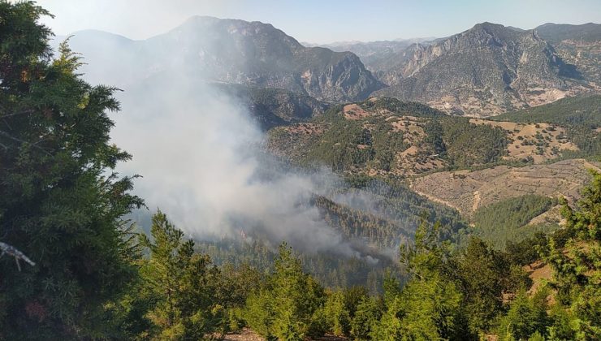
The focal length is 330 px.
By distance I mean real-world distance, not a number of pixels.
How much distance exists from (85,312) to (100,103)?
7.97 m

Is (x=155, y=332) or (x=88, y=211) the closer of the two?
(x=88, y=211)

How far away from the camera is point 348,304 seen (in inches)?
1642

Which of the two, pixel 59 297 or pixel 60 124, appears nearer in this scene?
pixel 59 297

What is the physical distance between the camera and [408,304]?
19.6 meters

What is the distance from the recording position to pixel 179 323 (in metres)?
19.9

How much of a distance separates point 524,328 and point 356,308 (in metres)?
20.7

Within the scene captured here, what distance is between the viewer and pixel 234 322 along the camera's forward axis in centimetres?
3931

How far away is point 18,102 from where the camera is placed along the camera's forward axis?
1113cm

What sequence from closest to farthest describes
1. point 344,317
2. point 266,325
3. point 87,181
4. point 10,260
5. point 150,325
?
point 10,260 → point 87,181 → point 150,325 → point 266,325 → point 344,317

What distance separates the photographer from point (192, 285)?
848 inches

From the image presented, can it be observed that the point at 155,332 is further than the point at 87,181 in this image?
Yes

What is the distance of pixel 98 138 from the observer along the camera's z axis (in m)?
13.5

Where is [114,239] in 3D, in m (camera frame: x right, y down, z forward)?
(-7.09, 2.65, 12.78)

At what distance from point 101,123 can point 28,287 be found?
21.5 feet

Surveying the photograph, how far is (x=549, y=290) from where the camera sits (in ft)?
54.0

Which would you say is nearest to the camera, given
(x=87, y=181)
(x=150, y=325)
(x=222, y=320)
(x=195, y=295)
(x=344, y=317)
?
(x=87, y=181)

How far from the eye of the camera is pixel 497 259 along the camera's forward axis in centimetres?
4516

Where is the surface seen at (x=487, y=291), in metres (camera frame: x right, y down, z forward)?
(22.16, 14.37, 39.62)

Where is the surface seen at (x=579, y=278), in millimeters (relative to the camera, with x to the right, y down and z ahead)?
(12346, 4798, 14812)

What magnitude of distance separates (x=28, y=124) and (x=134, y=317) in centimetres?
997

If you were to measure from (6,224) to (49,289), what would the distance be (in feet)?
8.21

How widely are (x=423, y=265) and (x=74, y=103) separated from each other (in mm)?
19288
